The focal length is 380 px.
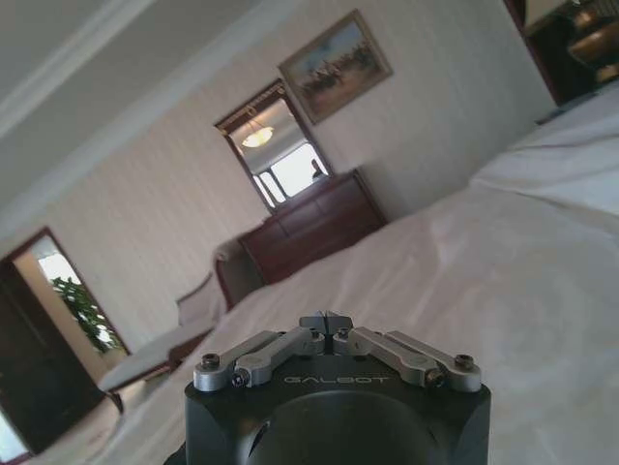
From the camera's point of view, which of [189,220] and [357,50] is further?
[189,220]

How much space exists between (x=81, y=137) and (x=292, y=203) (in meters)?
2.131

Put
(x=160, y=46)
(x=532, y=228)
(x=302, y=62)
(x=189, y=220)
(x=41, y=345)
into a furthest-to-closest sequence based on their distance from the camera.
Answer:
(x=41, y=345) > (x=189, y=220) > (x=302, y=62) > (x=160, y=46) > (x=532, y=228)

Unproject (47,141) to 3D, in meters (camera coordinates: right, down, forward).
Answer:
(-2.210, -0.806, 3.226)

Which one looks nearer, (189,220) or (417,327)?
(417,327)

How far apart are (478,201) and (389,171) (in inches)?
90.95

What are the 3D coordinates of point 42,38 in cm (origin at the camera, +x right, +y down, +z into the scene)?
(-165.5, -124.2, 236.3)

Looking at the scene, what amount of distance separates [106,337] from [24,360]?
3.951 feet

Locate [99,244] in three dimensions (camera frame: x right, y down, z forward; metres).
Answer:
(-2.181, 0.095, 3.993)

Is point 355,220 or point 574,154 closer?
point 574,154

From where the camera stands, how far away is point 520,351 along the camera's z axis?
40.8cm

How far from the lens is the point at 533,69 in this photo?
9.412 ft

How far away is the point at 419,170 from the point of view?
321.5 cm

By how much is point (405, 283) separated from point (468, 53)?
2.867m

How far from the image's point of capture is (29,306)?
4.270 m

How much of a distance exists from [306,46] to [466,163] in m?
1.663

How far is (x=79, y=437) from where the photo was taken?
3512 millimetres

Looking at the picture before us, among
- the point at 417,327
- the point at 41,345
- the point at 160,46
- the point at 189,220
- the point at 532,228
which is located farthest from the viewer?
the point at 41,345

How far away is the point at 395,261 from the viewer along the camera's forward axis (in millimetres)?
959

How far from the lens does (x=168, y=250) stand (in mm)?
3848

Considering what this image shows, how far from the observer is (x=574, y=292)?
443mm

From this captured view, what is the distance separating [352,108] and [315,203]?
0.921 m

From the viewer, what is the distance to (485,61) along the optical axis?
293.1cm
